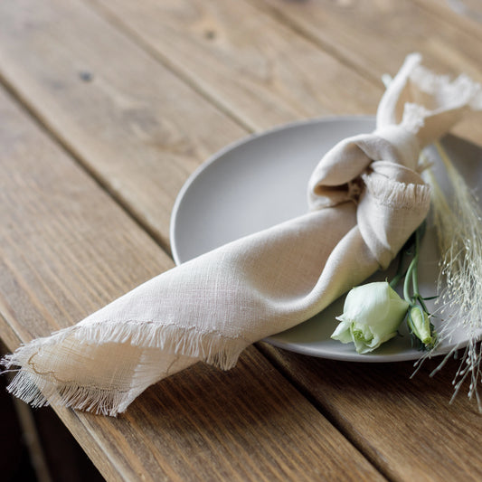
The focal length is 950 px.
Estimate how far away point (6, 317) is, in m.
0.729
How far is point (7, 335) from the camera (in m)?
0.718
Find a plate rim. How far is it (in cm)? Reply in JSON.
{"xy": [272, 339], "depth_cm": 65.7}
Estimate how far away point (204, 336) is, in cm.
63.4
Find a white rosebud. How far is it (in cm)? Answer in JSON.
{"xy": [370, 316], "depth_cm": 63.1}
